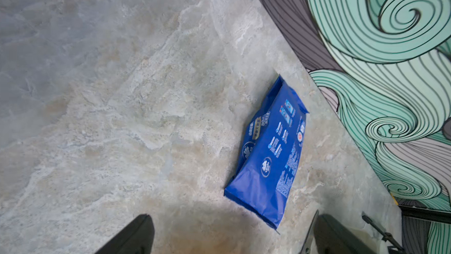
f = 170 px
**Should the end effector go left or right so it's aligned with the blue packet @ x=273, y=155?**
Should be right.

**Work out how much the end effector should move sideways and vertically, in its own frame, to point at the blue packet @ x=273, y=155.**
Move the gripper 6.1 cm to the right and 7.0 cm down.

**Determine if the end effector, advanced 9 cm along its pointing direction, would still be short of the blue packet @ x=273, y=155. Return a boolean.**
true

